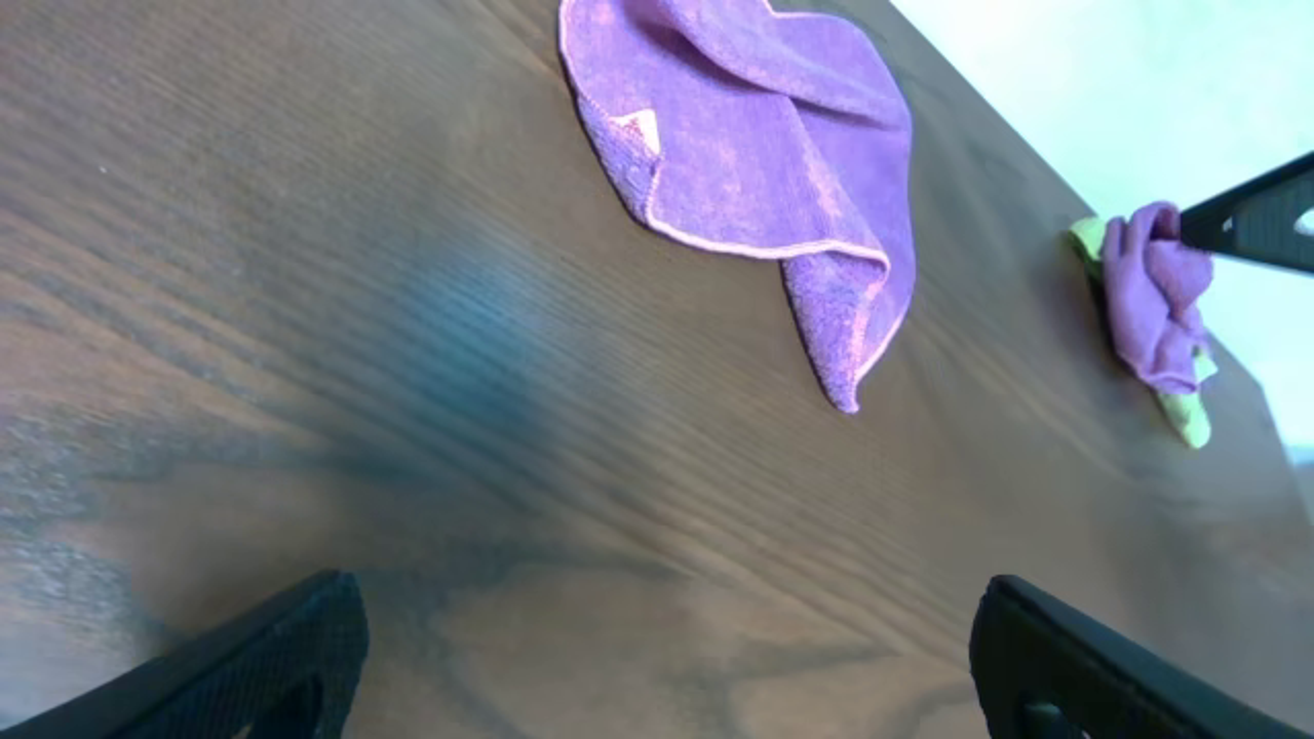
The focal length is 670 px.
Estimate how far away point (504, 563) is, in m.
0.204
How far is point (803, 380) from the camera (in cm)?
31.9
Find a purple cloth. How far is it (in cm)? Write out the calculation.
Location: (1156, 269)
Opposite edges: (1150, 206), (1173, 394)
Size in the image = sqrt((1173 - 1150)^2 + (394 - 206)^2) = 189 px
Actual size: about 17.4 cm
Distance from the camera = focal length * actual size / size in the image = 670 * 17.4 / 189 = 61.7 cm
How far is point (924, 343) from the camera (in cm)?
39.9
